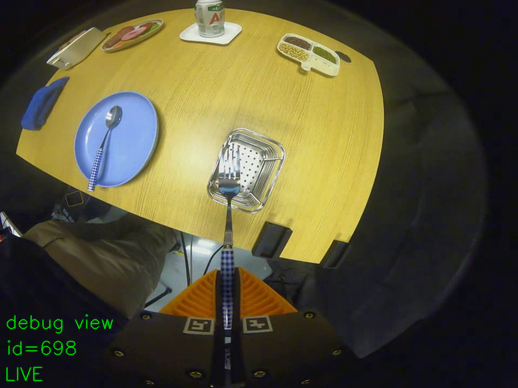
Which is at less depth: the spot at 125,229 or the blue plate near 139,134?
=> The blue plate near 139,134
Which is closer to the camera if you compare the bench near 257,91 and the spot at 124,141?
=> The spot at 124,141
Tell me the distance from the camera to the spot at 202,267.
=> 1088 mm
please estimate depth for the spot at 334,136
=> 334 mm
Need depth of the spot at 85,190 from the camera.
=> 242 mm
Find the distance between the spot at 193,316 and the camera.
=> 67 mm
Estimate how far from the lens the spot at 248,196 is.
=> 303 mm
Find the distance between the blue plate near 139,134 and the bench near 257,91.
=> 243 mm
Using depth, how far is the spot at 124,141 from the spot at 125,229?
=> 366 mm
